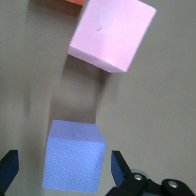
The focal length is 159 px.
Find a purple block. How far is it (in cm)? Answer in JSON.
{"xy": [74, 161], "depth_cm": 16.6}
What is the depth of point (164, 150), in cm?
23.4
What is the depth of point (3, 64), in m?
0.202
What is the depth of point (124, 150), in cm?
23.1
